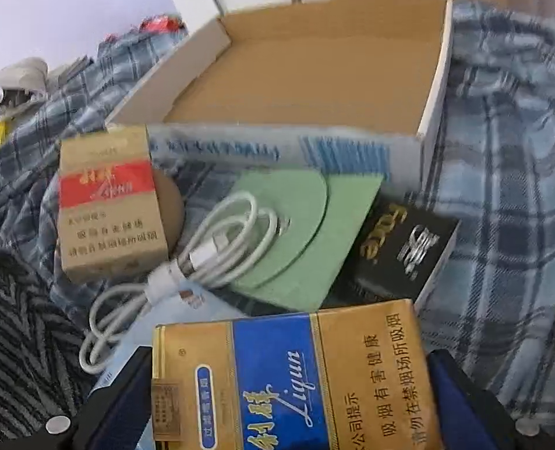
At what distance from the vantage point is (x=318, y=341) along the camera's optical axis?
10.3 cm

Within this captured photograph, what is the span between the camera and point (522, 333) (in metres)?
0.109

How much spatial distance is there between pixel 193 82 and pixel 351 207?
0.255m

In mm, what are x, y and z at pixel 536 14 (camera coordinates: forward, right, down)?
(1007, 1057, -915)

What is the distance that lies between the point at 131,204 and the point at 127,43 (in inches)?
14.94

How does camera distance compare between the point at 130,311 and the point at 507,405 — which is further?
the point at 130,311

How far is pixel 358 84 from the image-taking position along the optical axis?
0.816 ft

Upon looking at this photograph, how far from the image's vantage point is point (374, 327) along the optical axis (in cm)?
10.4

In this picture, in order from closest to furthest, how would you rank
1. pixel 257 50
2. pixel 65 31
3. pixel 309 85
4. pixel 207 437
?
pixel 207 437 → pixel 309 85 → pixel 257 50 → pixel 65 31

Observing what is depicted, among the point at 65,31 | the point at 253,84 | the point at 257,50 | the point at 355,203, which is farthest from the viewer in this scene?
the point at 65,31

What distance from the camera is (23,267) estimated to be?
233 millimetres

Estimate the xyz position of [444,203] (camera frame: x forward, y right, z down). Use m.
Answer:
(0.169, 0.085, -0.012)

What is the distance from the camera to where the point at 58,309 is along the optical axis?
19.0 centimetres

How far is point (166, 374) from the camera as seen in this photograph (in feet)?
0.322

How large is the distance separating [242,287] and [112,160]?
10.7 cm

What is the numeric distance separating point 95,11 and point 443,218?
3330 millimetres

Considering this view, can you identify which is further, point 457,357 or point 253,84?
point 253,84

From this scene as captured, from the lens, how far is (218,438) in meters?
0.087

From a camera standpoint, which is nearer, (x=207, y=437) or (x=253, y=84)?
(x=207, y=437)

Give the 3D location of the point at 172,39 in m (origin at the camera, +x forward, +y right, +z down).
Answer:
(0.439, -0.147, -0.262)

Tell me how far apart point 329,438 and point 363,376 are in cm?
2.1

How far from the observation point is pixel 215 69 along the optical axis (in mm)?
335

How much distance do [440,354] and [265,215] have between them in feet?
0.330
